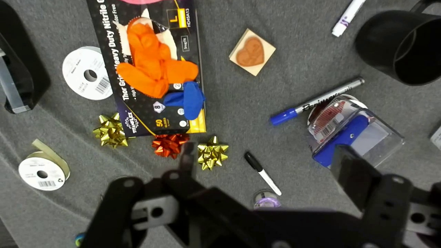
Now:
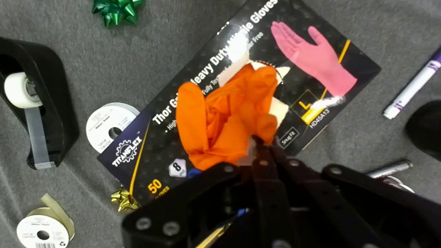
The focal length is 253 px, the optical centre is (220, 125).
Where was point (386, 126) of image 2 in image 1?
[336, 45]
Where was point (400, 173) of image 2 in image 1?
[354, 90]
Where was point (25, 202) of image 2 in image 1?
[20, 148]
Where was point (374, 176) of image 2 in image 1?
[328, 95]
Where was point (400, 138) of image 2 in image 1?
[351, 56]
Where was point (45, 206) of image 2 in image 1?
[39, 150]
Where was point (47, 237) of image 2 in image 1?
[46, 175]
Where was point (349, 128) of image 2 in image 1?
[300, 51]
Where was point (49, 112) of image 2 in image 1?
[13, 60]
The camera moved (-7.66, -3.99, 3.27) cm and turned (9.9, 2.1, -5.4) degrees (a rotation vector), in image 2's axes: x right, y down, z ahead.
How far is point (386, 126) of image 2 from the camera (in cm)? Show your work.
Match in image 1: (336, 45)
Lens distortion: small
Without the rotation = (336, 45) rotated by (-9.9, -2.1, 5.4) degrees = (326, 102)
Shift in x = 326 − 386 = -60 px
Pixels from centre = 326 − 220 = 106 px
Depth = (focal length × move right − pixels from centre × move ahead) / shift = (253 × (-7.66) − 106 × 3.27) / (-60) = (-1937.98 − 346.62) / (-60) = -2284.6 / (-60) = 38.1 cm
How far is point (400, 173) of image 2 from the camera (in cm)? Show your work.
Match in image 1: (354, 90)
Lens distortion: small
Without the rotation = (354, 90) rotated by (-9.9, -2.1, 5.4) degrees = (342, 146)
Shift in x = 342 − 400 = -58 px
Pixels from centre = 342 − 220 = 122 px
Depth = (focal length × move right − pixels from centre × move ahead) / shift = (253 × (-7.66) − 122 × 3.27) / (-58) = (-1937.98 − 398.94) / (-58) = -2336.92 / (-58) = 40.3 cm
